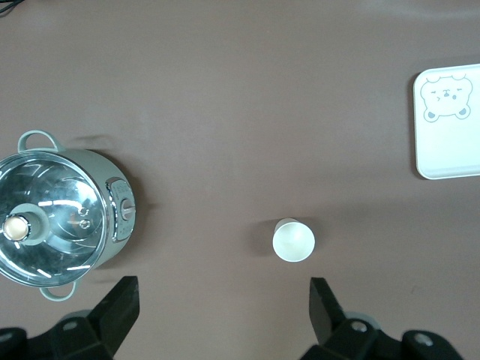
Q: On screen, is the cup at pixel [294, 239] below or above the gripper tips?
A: above
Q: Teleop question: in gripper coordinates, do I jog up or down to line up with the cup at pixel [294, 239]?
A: down
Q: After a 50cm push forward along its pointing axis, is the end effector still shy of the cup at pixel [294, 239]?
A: no
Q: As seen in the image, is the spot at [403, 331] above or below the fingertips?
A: below
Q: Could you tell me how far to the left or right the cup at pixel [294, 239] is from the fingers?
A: right by 11cm
